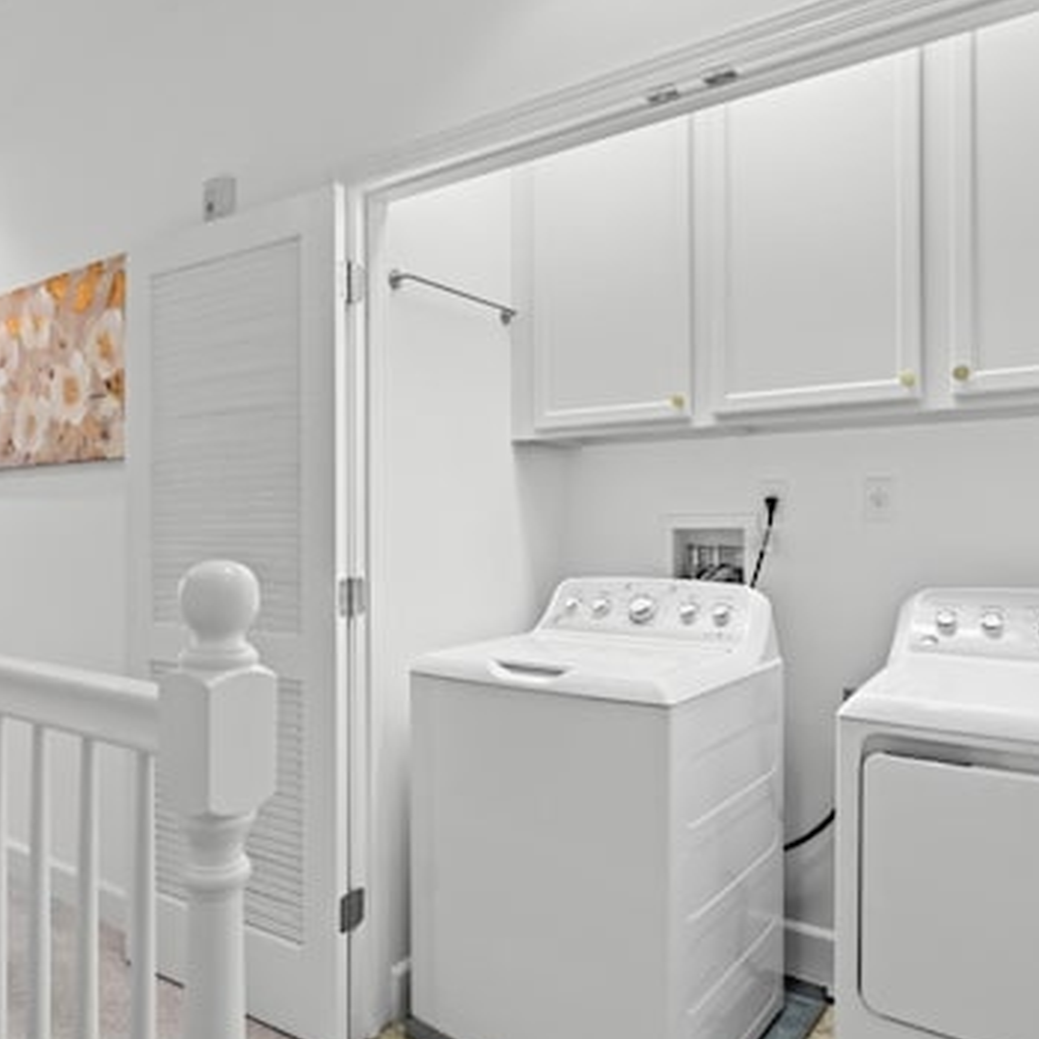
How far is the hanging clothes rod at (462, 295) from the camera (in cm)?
236.0
